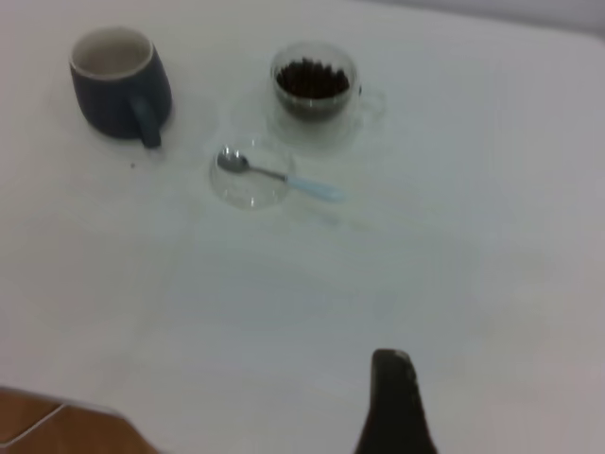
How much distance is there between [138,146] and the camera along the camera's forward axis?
60.0 cm

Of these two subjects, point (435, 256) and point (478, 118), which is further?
point (478, 118)

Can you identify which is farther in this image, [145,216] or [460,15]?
[460,15]

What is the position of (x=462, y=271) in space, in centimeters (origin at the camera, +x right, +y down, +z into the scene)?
(15.2, 3.6, 53.1)

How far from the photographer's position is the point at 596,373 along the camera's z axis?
1.582 ft

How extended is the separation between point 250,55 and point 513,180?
1.075 feet

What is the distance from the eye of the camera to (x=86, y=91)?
0.55 metres

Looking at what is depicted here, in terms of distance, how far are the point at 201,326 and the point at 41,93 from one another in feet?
1.10

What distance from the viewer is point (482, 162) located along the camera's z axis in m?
0.60

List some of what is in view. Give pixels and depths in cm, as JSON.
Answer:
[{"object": "spoon", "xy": [288, 180], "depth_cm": 58.1}]

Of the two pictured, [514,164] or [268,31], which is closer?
[514,164]

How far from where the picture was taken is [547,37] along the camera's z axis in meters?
0.71

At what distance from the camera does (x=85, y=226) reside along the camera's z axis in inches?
21.48

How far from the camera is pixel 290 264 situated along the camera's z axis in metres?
0.53

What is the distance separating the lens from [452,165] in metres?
0.60

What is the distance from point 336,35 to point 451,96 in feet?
0.53

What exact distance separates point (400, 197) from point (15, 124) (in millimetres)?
408

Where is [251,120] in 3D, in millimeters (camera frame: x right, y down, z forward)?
(-50, -122, 624)
